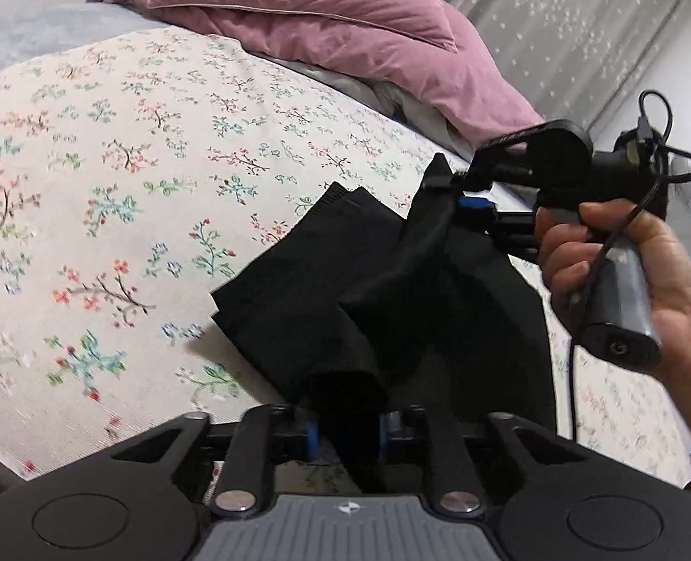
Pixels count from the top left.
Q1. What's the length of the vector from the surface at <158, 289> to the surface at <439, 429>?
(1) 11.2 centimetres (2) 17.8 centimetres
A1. (2) 17.8 centimetres

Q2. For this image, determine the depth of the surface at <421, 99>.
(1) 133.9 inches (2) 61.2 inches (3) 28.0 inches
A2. (3) 28.0 inches

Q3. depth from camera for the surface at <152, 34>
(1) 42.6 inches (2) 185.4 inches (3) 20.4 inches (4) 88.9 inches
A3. (3) 20.4 inches

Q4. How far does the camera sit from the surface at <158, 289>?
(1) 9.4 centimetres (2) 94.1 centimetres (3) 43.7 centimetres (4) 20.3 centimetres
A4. (4) 20.3 centimetres

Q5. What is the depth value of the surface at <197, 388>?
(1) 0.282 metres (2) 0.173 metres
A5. (2) 0.173 metres

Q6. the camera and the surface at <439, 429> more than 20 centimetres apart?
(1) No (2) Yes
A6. (1) No

